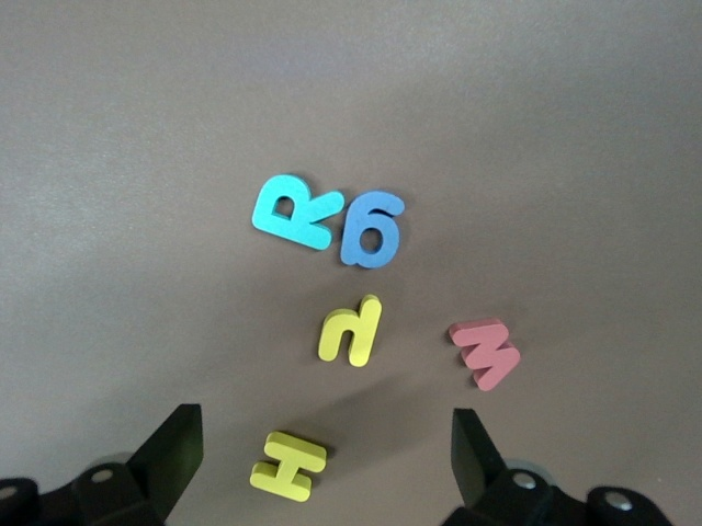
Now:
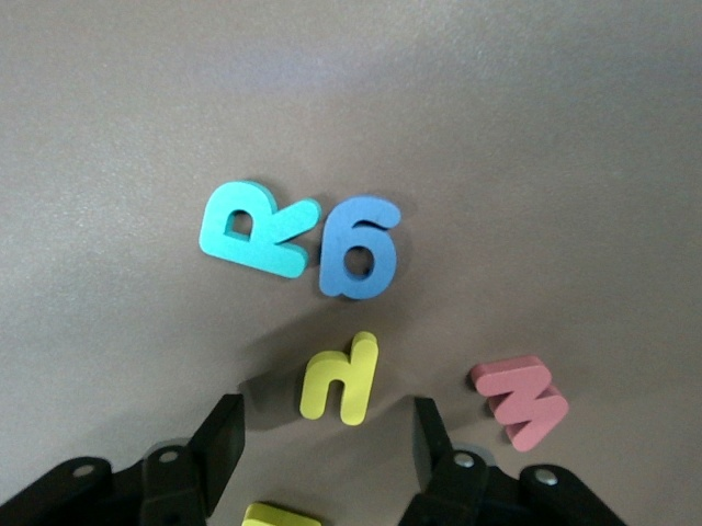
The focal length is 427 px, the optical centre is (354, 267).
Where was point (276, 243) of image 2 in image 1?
[311, 223]
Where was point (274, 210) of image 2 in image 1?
[311, 198]
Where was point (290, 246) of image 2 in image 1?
[320, 225]
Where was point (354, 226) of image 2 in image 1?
[370, 212]
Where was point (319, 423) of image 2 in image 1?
[332, 364]
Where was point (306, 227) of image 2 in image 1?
[334, 211]
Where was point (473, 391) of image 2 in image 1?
[450, 343]
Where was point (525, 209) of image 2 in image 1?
[495, 206]
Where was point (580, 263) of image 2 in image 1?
[533, 248]
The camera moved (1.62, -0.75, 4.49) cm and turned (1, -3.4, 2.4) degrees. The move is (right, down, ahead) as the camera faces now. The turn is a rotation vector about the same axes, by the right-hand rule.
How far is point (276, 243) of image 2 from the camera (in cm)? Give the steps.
In image 1: (311, 223)
Lens distortion: small
Corrected for the turn = (311, 223) rotated by (-1, 3.4, -2.4) degrees = (335, 232)
Disparity in x = 335 − 276 = 59 px
Pixels from centre = 335 − 354 = -19 px
Depth = (focal length × move right − pixels from centre × move ahead) ÷ disparity = (427 × 1.62 − (-19) × 4.49) ÷ 59 = (691.74 − (-85.31)) ÷ 59 = 777.05 ÷ 59 = 13.2 cm
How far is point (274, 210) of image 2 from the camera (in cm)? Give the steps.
In image 1: (311, 198)
Lens distortion: small
Corrected for the turn = (311, 198) rotated by (-1, 3.4, -2.4) degrees = (334, 207)
Disparity in x = 334 − 274 = 60 px
Pixels from centre = 334 − 354 = -20 px
Depth = (focal length × move right − pixels from centre × move ahead) ÷ disparity = (427 × 1.62 − (-20) × 4.49) ÷ 60 = (691.74 − (-89.8)) ÷ 60 = 781.54 ÷ 60 = 13.0 cm
